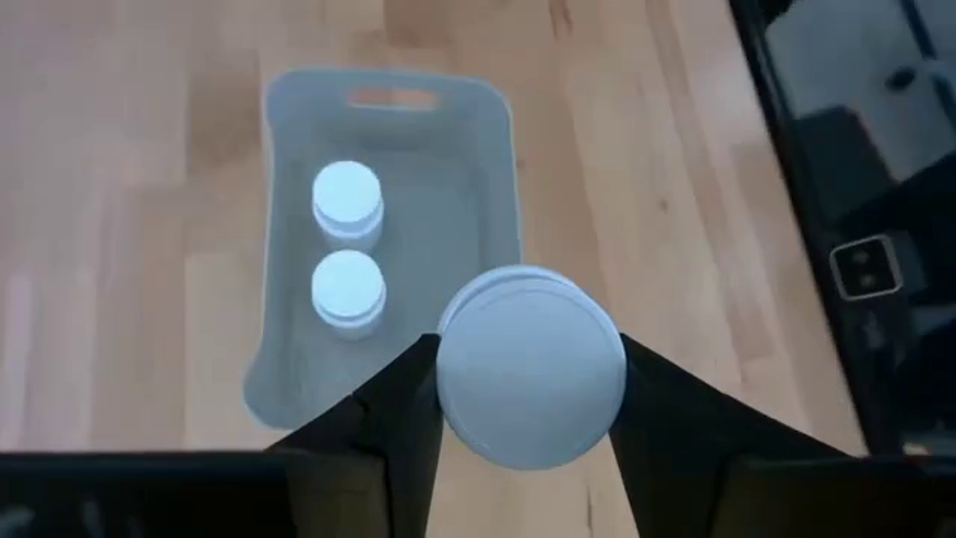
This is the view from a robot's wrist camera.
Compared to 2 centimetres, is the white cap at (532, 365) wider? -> yes
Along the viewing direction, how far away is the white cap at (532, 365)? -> 3.5 inches
